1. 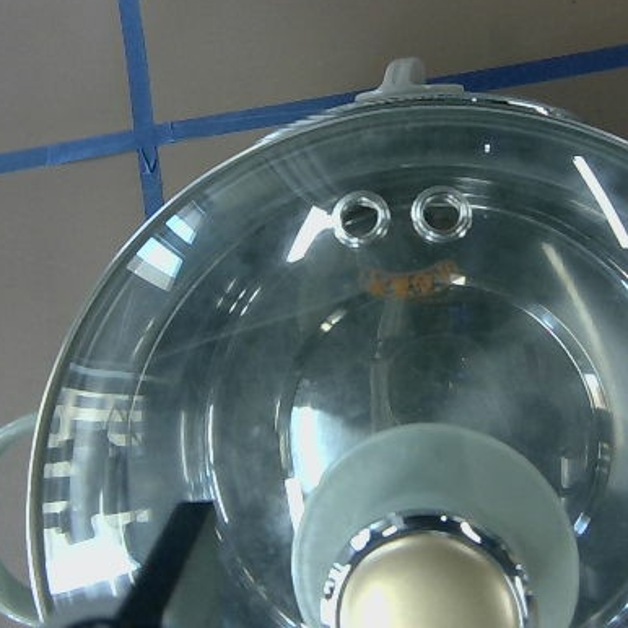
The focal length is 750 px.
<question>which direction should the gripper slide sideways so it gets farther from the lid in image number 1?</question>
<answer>left</answer>
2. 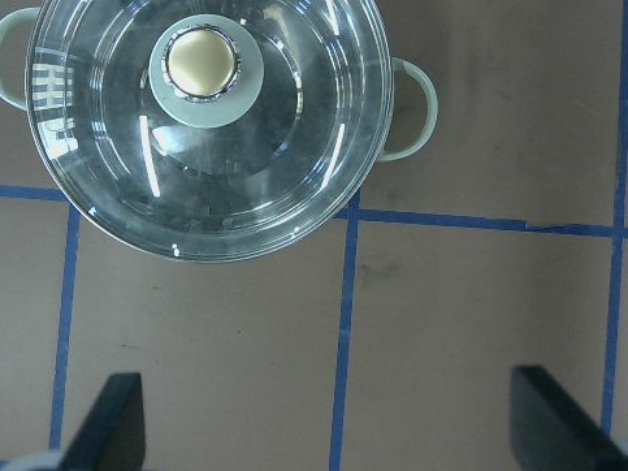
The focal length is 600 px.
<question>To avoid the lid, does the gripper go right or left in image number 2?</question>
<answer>right</answer>
